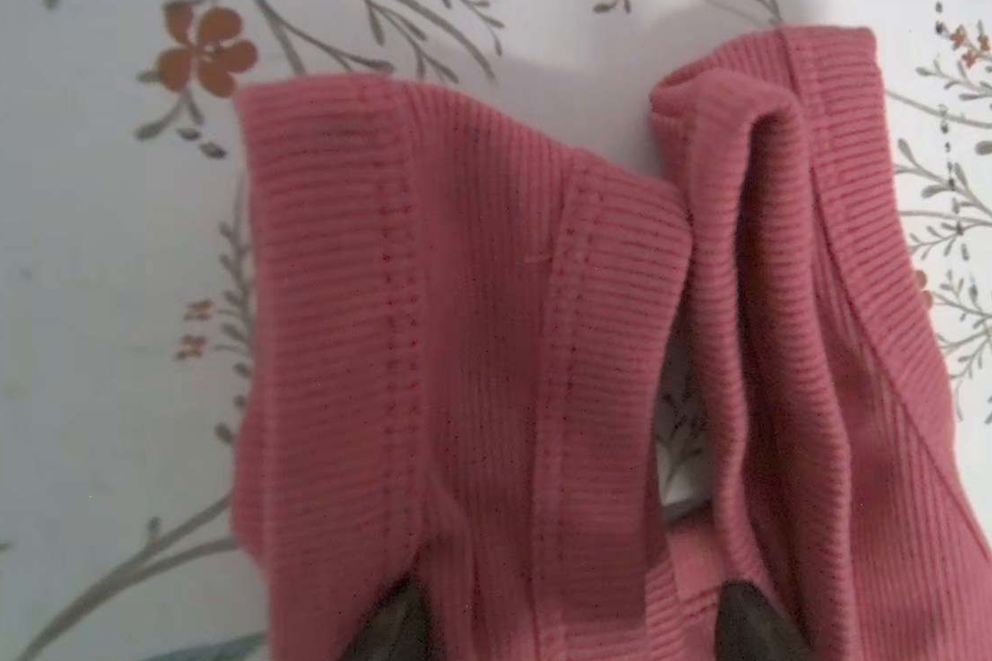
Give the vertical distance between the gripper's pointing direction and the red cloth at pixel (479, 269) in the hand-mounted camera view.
1.9 inches up
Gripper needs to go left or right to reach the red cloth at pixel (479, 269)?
left
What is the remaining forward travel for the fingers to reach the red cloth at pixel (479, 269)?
0.8 inches
